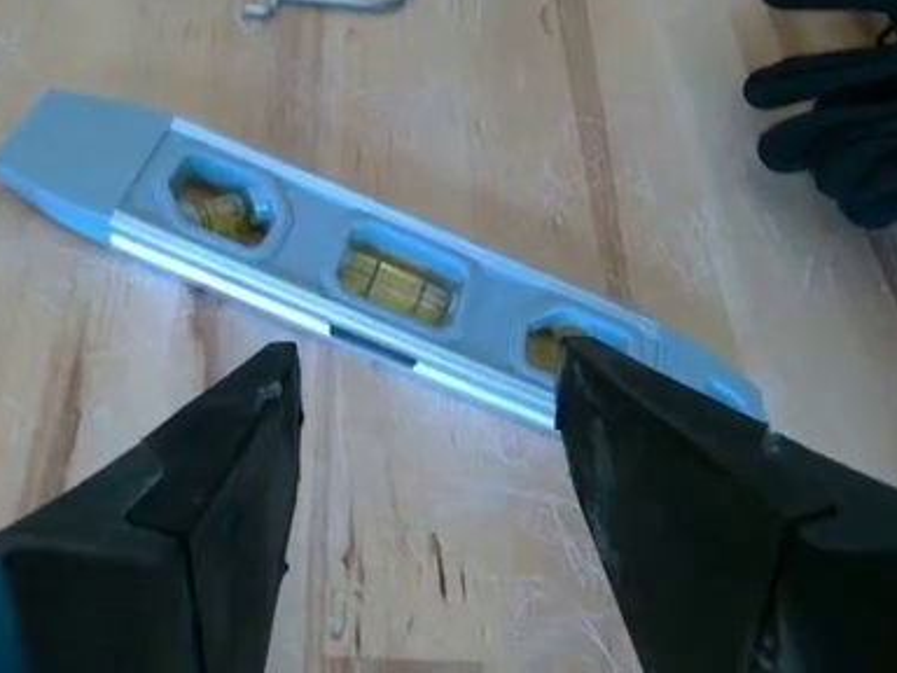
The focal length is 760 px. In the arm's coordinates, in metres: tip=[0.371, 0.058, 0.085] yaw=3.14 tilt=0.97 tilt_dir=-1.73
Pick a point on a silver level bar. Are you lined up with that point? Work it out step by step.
Silver level bar: pixel (358, 276)
Where the gripper would land if it went straight down: (313, 526)
Error right in the image: about 0.008 m
Error up in the image: about 0.064 m
Image right, in the arm's axes = (cos(yaw), sin(yaw)) = (cos(3.14), sin(3.14)) = (-1.000, 0.002)
Image up, in the arm's axes = (-sin(yaw), cos(yaw)) = (-0.002, -1.000)
Move = error right * image right + error up * image up = 0.008 * (-1.000, 0.002) + 0.064 * (-0.002, -1.000) = (-0.008, -0.064) m
Goal = tip + move = (0.371, 0.058) + (-0.008, -0.064) = (0.363, -0.006) m
Distance to move = sqrt((-0.008)^2 + (-0.064)^2) = 0.064 m
Lined up (within 0.02 m)? 0.064 >= 0.02, so no
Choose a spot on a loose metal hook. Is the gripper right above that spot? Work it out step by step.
Loose metal hook: pixel (353, 1)
Where the gripper would land if it went straight down: (313, 526)
Error right in the image: about 0.008 m
Error up in the image: about 0.186 m
Image right, in the arm's axes = (cos(yaw), sin(yaw)) = (cos(3.14), sin(3.14)) = (-1.000, 0.002)
Image up, in the arm's axes = (-sin(yaw), cos(yaw)) = (-0.002, -1.000)
Move = error right * image right + error up * image up = 0.008 * (-1.000, 0.002) + 0.186 * (-0.002, -1.000) = (-0.008, -0.186) m
Goal = tip + move = (0.371, 0.058) + (-0.008, -0.186) = (0.363, -0.128) m
Distance to move = sqrt((-0.008)^2 + (-0.186)^2) = 0.186 m
Lined up (within 0.02 m)? 0.186 >= 0.02, so no
